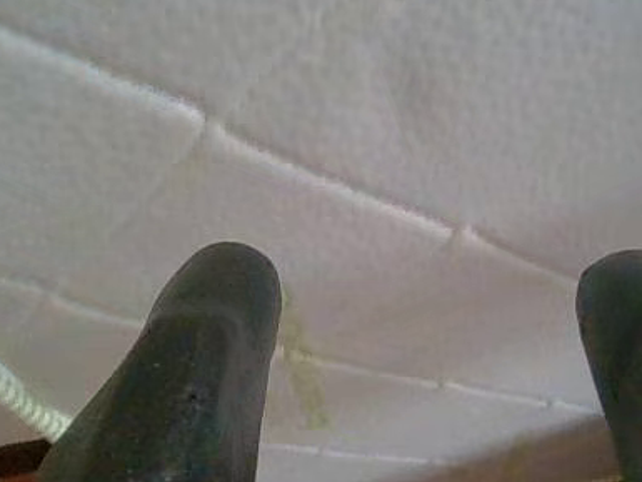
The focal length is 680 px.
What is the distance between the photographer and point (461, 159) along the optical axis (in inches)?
8.35

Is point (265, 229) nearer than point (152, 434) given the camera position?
No

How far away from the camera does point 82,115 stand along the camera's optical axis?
0.590ft

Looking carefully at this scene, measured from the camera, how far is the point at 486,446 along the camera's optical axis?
1.703 feet

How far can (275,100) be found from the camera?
0.182m

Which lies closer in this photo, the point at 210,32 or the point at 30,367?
the point at 210,32

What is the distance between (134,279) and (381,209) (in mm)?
90

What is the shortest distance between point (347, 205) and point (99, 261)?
0.276 feet

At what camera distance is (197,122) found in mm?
186

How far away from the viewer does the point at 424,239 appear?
0.248 m

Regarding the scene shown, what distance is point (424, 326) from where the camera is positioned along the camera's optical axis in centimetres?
31.2

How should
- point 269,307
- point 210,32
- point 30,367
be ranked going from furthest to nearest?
1. point 30,367
2. point 210,32
3. point 269,307

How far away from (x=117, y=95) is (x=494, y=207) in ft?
0.425

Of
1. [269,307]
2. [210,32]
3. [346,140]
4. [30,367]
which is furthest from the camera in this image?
[30,367]

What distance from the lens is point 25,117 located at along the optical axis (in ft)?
0.586

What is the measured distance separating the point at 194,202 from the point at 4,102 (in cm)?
6.0

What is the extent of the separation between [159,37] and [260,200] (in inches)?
2.67

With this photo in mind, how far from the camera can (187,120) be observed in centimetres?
18.5

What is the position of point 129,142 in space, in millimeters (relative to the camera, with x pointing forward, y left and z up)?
(190, 51, 27)

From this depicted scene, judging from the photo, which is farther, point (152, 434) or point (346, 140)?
point (346, 140)

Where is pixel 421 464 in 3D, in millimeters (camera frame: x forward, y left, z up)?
(529, -78, -174)

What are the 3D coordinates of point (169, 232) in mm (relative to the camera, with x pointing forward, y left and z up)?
(225, 48, 3)
